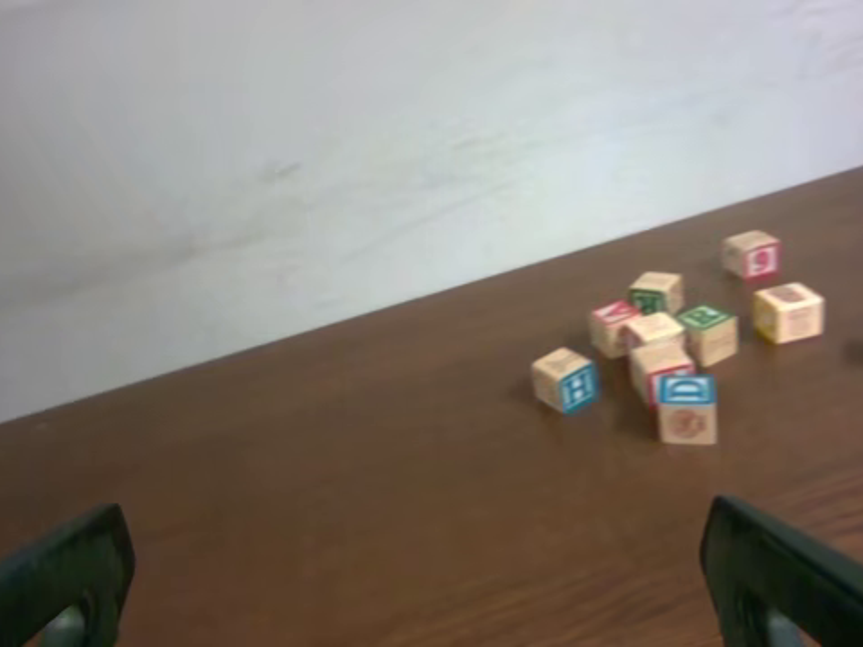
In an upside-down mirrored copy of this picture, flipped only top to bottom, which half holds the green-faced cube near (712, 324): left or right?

right

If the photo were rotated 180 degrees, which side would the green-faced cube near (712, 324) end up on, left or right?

left

